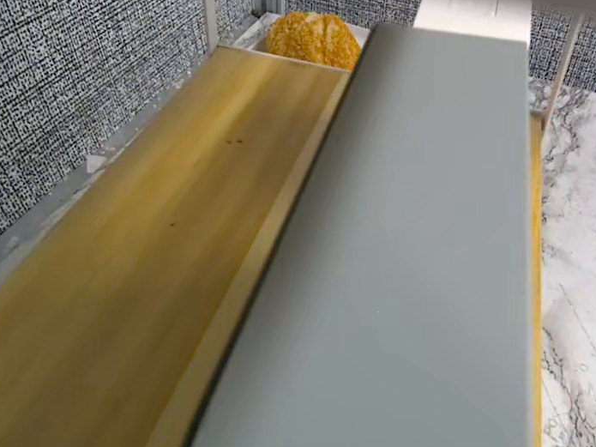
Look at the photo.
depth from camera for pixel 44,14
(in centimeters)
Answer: About 50.6 cm.
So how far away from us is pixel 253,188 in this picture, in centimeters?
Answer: Estimated at 26.3 cm.
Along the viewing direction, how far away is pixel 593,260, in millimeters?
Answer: 456 mm or so.
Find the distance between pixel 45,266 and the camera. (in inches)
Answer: The camera is 9.1 in from pixel 45,266.
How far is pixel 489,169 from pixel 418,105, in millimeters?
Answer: About 22 mm.
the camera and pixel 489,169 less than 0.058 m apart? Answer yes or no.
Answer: No
